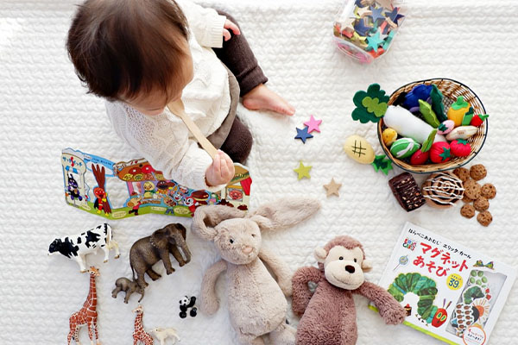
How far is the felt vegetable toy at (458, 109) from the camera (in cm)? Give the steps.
Edge pixels: (462, 96), (450, 119)
Real size ≈ 5.7 cm
Size in the image = √((462 − 450)² + (119 − 96)²) = 26 px
Focal length ≈ 450 px
Distance = focal length × real size / size in the image = 450 × 5.7 / 26 = 98.7 cm
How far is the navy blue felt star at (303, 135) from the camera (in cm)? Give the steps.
Edge pixels: (294, 136), (313, 136)
Real size ≈ 4.3 cm
Size in the image = 313 − 294 = 19 px
Distance = focal length × real size / size in the image = 450 × 4.3 / 19 = 101.8 cm
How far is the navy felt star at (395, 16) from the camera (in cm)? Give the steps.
Edge pixels: (385, 11), (398, 23)
Real size ≈ 4.0 cm
Size in the image = √((398 − 385)² + (23 − 11)²) = 18 px
Distance = focal length × real size / size in the image = 450 × 4.0 / 18 = 100.0 cm
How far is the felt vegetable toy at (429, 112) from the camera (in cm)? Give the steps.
Edge pixels: (420, 99), (435, 128)
Real size ≈ 6.8 cm
Size in the image = √((435 − 420)² + (128 − 99)²) = 33 px
Distance = focal length × real size / size in the image = 450 × 6.8 / 33 = 92.7 cm
